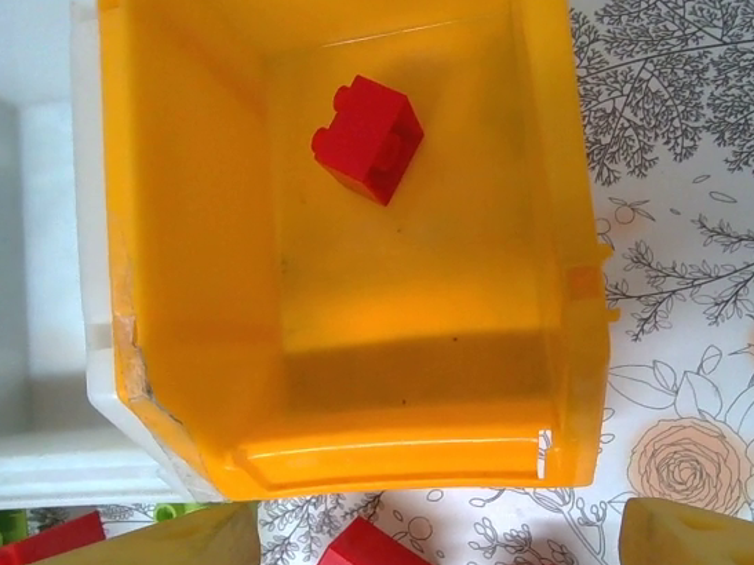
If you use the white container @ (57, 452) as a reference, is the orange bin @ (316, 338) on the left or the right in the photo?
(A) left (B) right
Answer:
B
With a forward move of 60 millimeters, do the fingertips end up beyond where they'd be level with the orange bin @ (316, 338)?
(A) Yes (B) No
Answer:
B
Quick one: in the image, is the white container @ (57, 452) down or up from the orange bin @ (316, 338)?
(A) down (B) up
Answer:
A
